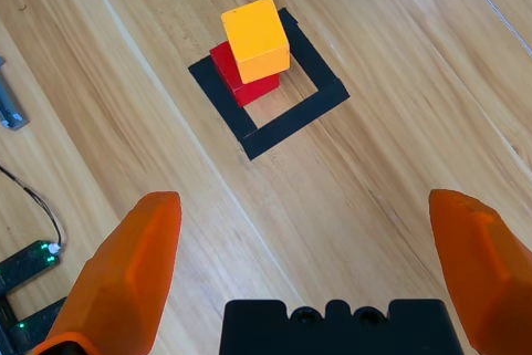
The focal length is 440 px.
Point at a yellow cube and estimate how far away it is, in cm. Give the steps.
Location: (258, 39)
Endpoints: (246, 4), (269, 75)
Size in the image = sqrt((269 - 246)**2 + (75 - 4)**2) = 75 px
True size ~ 5.1 cm
Depth = focal length * true size / size in the image = 440 * 5.1 / 75 = 29.9 cm
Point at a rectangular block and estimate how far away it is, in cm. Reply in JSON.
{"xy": [248, 92], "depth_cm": 36.0}
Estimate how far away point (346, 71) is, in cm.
37.8
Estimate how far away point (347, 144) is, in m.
0.37
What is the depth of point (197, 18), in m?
0.39
